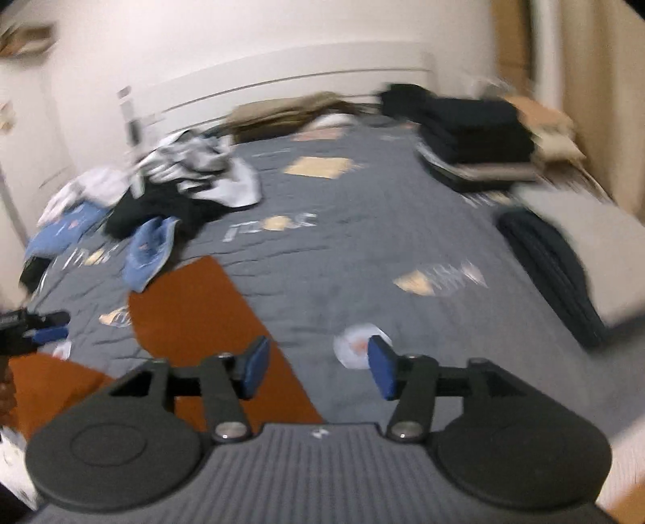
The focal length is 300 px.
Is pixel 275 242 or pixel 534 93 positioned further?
pixel 534 93

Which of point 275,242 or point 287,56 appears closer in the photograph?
point 275,242

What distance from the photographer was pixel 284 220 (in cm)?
66.2

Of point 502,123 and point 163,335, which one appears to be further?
point 502,123

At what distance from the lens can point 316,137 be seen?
1306 mm

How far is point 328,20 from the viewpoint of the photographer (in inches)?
53.44

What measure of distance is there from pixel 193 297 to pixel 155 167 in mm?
432

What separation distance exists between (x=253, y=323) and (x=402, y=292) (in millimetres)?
222

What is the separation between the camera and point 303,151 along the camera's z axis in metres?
1.137

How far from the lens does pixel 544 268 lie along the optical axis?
1.220 feet

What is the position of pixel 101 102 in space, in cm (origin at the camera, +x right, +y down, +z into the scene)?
(-163.0, -126.6, 153.0)

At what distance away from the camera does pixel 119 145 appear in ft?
5.772

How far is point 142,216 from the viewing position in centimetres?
66.7

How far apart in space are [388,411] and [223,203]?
2.026 ft

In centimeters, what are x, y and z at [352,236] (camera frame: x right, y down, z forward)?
(6.3, -6.7, 57.5)

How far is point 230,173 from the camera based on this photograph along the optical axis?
0.812 m

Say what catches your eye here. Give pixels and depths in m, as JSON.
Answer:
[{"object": "headboard", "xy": [282, 92], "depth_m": 1.587}]

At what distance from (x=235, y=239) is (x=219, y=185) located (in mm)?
220
